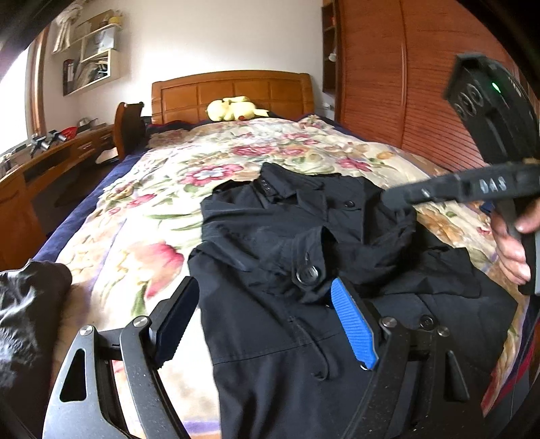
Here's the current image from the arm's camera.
Work out which of pixel (391, 143) and the black coat near (270, 236) is closer to the camera.
A. pixel (391, 143) B. the black coat near (270, 236)
Answer: B
Work out which of pixel (285, 116) and pixel (278, 161) is closer to the camera.
A. pixel (278, 161) B. pixel (285, 116)
Answer: A
Work out which of pixel (129, 300) and pixel (315, 62) is closer to the camera.
A. pixel (129, 300) B. pixel (315, 62)
Answer: A
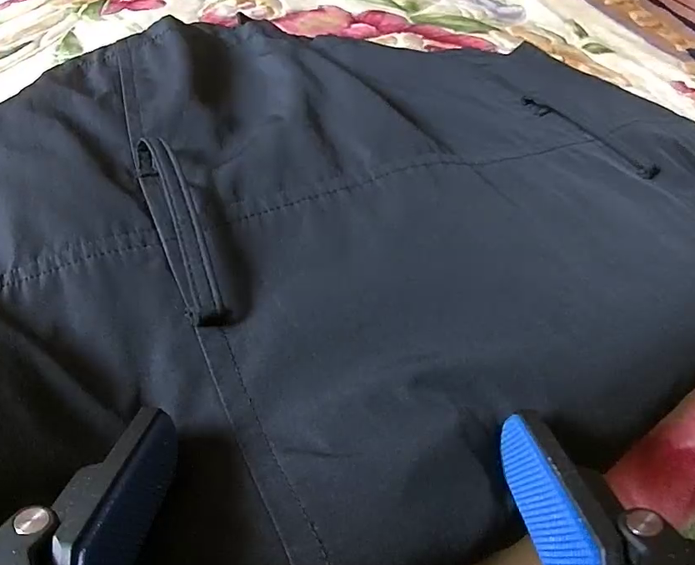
Work out which of pixel (470, 319) and pixel (502, 134) is closer to the camera.
A. pixel (502, 134) B. pixel (470, 319)
Answer: B
Work out which of pixel (58, 93) and the black jacket near (310, 247) is closer to the camera.
A. pixel (58, 93) B. the black jacket near (310, 247)
Answer: B
Work out which of pixel (99, 202) and pixel (272, 91) is closer to the camera.
A. pixel (99, 202) B. pixel (272, 91)
Answer: A
